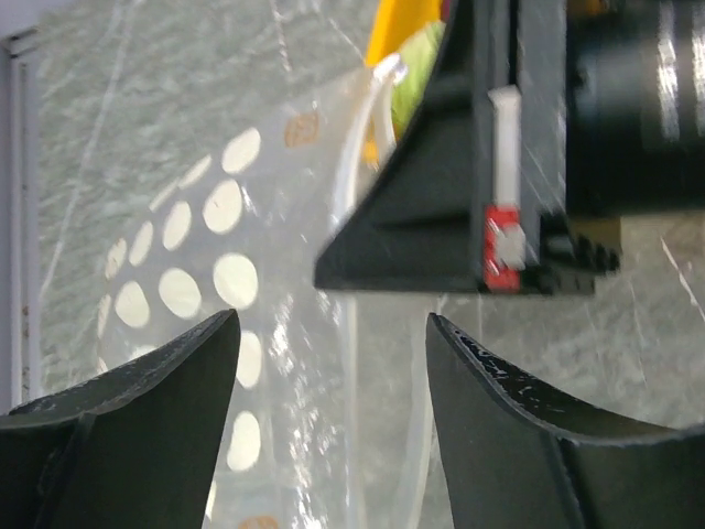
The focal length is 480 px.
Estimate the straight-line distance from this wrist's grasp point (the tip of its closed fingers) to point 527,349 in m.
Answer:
0.223

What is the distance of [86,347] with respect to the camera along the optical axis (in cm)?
40.3

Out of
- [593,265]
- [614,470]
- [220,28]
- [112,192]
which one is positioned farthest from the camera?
[220,28]

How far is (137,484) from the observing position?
79mm

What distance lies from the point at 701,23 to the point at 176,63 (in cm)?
49.0

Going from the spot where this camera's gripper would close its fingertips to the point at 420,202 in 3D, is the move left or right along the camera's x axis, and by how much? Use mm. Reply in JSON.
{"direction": "right", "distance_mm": 29}

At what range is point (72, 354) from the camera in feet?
1.326

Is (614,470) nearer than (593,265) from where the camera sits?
Yes

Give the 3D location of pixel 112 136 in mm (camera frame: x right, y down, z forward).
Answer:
(-241, -129, 475)

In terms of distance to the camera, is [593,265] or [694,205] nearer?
[694,205]

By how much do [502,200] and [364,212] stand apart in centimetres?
6.5

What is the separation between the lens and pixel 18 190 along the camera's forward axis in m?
0.504

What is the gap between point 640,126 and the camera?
106 mm

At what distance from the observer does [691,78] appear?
99 mm

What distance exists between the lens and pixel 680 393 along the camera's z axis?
299mm

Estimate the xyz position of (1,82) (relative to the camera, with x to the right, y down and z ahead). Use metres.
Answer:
(-0.427, -0.222, 0.572)

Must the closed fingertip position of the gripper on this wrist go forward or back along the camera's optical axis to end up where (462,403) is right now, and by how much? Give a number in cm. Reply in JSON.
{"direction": "back", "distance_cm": 4.9}

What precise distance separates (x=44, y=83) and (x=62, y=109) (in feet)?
0.171

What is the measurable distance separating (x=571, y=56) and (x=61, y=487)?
127mm

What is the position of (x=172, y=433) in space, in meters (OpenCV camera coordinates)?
(-0.036, 0.034, 0.094)

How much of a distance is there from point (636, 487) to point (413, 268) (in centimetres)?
11.4

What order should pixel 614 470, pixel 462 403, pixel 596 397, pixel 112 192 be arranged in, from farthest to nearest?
pixel 112 192 > pixel 596 397 > pixel 462 403 > pixel 614 470

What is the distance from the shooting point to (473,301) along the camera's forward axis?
34.7 centimetres

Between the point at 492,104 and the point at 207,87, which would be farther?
the point at 207,87

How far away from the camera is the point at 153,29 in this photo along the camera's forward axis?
51.3cm

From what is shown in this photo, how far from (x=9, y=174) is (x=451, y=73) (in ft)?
1.845

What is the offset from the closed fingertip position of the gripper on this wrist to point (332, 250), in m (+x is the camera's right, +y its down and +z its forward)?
(-0.001, -0.024, 0.032)
